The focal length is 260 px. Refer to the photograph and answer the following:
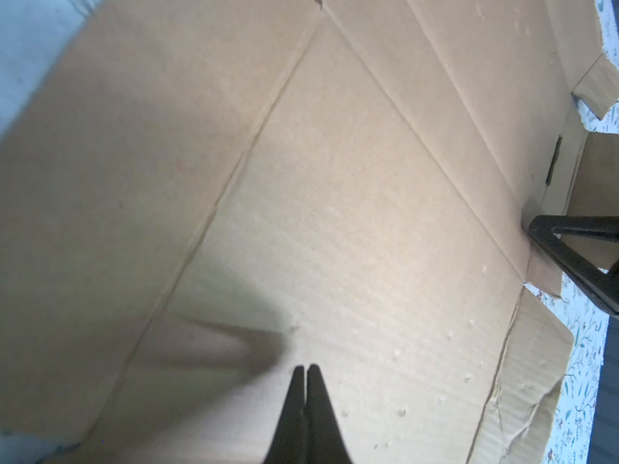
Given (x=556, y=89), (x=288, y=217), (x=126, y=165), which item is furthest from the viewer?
(x=556, y=89)

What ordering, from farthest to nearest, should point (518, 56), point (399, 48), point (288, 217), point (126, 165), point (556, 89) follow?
point (556, 89) > point (518, 56) > point (399, 48) > point (288, 217) > point (126, 165)

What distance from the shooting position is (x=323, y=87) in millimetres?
102

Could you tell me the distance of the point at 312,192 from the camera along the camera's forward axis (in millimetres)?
103

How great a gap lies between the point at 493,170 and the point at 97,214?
229 mm

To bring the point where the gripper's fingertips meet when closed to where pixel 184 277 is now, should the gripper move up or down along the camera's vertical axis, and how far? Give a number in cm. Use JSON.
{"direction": "up", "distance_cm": 3.7}

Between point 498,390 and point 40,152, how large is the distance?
0.298 meters

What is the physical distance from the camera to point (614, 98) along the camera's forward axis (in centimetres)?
30.2

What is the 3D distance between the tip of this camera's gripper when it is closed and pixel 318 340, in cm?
2.1

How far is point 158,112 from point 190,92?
0.011m

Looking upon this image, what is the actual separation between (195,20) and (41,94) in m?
0.046

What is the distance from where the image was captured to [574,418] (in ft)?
1.342

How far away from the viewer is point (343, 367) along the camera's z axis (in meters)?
0.120

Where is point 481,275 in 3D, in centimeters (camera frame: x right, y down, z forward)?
(12.1, 2.8, 18.5)

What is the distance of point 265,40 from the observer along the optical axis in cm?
9.0

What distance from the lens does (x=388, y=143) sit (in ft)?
0.403

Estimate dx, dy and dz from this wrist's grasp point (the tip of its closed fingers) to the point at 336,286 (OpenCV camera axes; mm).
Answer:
(14, -29, 19)

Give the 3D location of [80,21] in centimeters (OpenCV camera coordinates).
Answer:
(-6.1, -5.2, 6.9)

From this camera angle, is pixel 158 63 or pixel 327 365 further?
pixel 327 365

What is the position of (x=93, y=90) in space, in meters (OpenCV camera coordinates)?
(-0.059, -0.036, 0.070)

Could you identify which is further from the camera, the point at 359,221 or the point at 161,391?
the point at 359,221

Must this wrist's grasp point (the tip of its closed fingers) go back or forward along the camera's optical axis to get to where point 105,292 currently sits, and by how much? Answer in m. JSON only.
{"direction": "back", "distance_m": 0.020}

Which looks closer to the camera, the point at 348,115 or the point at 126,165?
the point at 126,165

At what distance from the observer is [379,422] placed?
13.5cm

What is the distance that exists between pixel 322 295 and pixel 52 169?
94 millimetres

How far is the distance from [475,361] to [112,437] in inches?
8.39

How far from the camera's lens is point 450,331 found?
0.165 meters
